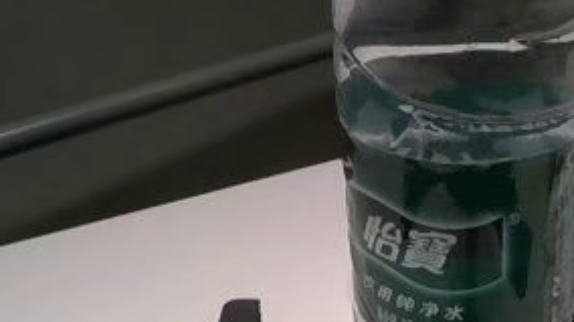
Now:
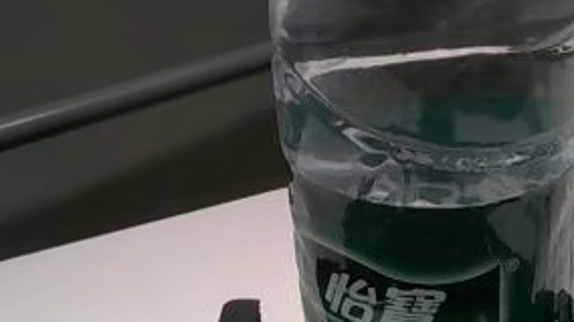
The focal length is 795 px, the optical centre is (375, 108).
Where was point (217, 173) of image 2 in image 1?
[211, 178]
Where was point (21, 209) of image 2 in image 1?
[24, 214]
